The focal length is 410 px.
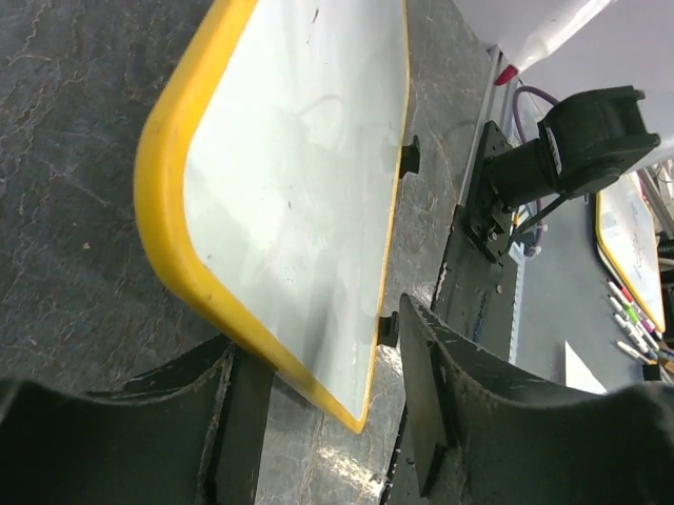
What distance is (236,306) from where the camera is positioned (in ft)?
0.275

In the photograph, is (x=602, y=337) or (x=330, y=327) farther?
(x=602, y=337)

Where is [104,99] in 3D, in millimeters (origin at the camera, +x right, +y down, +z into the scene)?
(-121, -78, 207)

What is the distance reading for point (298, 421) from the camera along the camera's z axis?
230 mm

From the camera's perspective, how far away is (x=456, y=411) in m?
0.084

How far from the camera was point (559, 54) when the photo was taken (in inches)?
25.57

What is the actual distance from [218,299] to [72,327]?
0.133 metres

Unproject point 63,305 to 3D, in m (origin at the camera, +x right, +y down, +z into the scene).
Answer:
(-0.117, 0.022, 0.171)

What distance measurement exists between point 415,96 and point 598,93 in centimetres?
16.8

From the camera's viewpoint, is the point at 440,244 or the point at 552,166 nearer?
the point at 440,244

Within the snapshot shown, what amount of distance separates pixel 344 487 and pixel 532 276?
358 millimetres

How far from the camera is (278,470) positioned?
8.45 inches

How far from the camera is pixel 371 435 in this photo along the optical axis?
26.3 cm

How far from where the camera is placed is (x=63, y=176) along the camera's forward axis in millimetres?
185

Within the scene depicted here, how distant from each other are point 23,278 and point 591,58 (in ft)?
2.539

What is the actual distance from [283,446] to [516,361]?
27.7cm

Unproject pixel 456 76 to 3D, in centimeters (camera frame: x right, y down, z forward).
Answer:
(14.1, -22.2, 51.4)

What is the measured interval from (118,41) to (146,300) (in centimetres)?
14.3

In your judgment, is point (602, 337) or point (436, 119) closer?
point (436, 119)

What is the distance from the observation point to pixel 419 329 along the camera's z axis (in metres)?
0.115

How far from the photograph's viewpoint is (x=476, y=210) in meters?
0.424

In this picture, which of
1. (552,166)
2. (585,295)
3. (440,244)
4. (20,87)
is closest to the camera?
(20,87)

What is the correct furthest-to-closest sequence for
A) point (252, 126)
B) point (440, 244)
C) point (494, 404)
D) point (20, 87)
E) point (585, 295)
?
1. point (585, 295)
2. point (440, 244)
3. point (20, 87)
4. point (252, 126)
5. point (494, 404)
